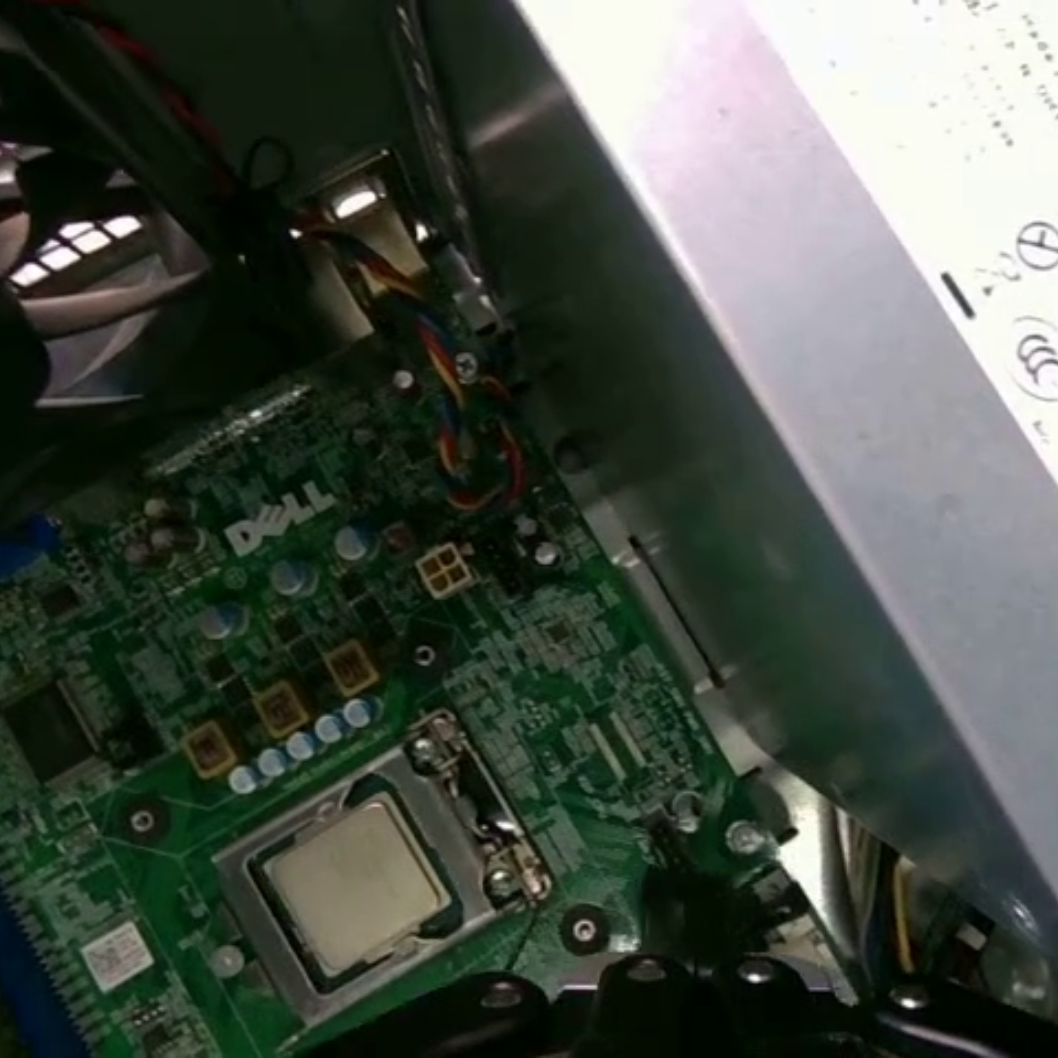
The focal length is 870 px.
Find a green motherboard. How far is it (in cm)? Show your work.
Location: (278, 671)
Edges: (14, 906), (619, 573)
Size in the image = sqrt((619 - 14)^2 + (906 - 573)^2) = 691 px
True size: about 16.0 cm
Distance = focal length * true size / size in the image = 870 * 16.0 / 691 = 20.1 cm
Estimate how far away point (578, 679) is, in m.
0.212
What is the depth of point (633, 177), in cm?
7.5
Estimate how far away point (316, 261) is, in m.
0.185
